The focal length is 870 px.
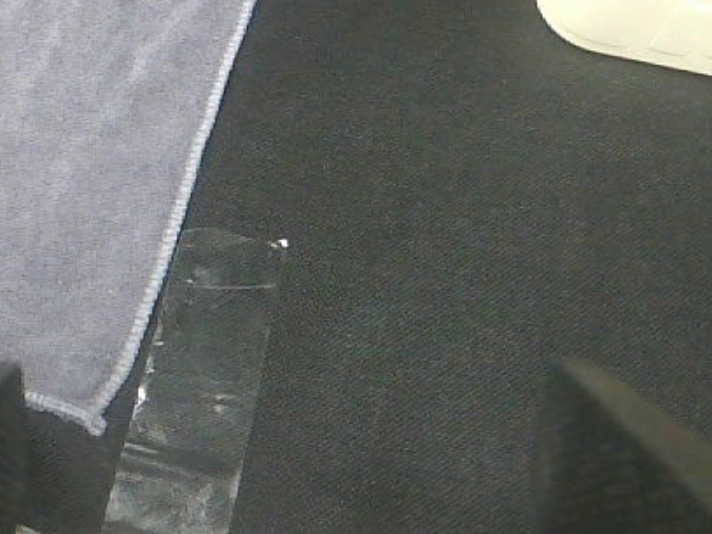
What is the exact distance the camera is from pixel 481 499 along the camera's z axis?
33.5 cm

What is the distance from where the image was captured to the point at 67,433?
328mm

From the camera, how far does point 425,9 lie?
414 millimetres

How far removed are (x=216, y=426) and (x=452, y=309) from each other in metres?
0.10

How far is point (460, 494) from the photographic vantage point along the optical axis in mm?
335

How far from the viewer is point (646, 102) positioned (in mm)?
406

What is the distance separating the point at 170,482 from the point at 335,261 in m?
0.11

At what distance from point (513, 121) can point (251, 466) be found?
18.9 centimetres

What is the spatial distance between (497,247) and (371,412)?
88mm

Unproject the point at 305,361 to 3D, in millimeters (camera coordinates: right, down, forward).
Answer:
(-20, 37, 347)

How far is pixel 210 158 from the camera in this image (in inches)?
14.73

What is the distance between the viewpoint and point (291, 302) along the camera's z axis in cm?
35.5

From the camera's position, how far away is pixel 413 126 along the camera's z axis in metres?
0.39

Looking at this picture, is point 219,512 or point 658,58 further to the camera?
point 658,58

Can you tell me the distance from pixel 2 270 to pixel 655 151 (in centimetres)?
28.4

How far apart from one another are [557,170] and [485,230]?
4.4 centimetres

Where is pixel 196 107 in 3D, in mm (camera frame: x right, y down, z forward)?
(-71, -71, 383)

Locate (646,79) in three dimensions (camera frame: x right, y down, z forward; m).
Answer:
(0.132, -0.086, 0.411)

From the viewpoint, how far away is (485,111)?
397 mm
